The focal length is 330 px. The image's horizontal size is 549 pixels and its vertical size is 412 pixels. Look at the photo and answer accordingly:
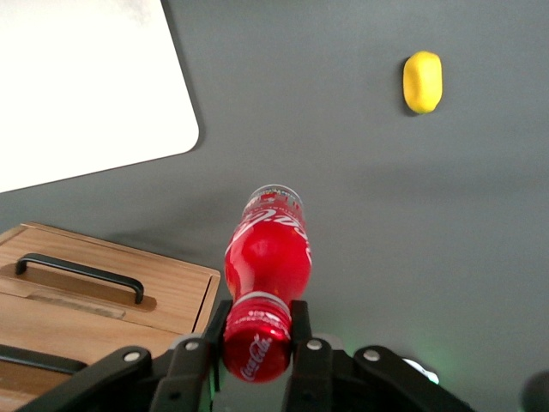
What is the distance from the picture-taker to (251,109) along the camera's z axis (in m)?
0.491

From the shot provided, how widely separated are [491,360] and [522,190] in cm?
38.8

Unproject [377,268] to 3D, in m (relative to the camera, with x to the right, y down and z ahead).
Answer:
(0.181, 0.113, 0.602)

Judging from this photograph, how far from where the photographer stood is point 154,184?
1.745 ft

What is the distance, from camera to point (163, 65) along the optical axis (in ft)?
1.519

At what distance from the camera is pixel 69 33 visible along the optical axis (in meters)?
0.446

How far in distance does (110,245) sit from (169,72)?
0.304 m

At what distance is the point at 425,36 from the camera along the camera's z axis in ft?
1.506

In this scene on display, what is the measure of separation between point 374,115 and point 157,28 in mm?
331

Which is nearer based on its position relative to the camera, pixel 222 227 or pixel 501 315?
pixel 222 227

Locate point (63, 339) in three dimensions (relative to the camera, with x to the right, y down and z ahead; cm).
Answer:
(-24.8, 15.3, 37.7)

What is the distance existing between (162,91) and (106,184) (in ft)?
0.589

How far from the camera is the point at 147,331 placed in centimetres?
42.3

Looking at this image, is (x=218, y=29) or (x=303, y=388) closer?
(x=303, y=388)

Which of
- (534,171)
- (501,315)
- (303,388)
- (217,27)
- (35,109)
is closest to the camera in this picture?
(303,388)

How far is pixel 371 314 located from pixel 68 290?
0.515 m

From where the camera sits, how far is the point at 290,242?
185 millimetres

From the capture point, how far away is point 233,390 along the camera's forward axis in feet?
2.337

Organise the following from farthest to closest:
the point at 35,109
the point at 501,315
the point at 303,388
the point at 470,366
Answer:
1. the point at 470,366
2. the point at 501,315
3. the point at 35,109
4. the point at 303,388

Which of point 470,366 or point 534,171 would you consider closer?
point 534,171

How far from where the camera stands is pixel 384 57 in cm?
46.8

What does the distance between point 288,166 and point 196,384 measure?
45.3 centimetres

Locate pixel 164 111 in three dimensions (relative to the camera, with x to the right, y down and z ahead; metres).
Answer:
(-0.169, -0.141, 0.486)
